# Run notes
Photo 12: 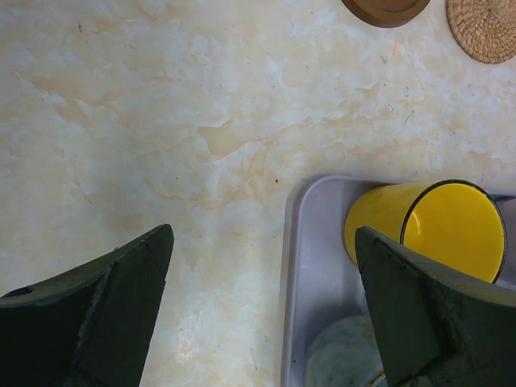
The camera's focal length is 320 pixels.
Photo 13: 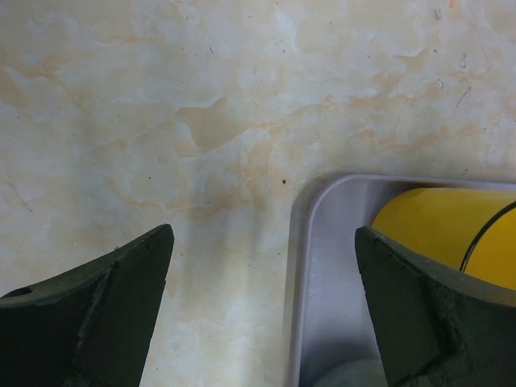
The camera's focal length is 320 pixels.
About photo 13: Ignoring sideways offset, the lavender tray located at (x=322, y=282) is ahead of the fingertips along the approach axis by 11 millimetres.
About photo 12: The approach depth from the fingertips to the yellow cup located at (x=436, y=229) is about 70 millimetres.
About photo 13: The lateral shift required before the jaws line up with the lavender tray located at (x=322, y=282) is 40 millimetres to the right.
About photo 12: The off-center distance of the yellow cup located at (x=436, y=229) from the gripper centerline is 148 millimetres to the right.
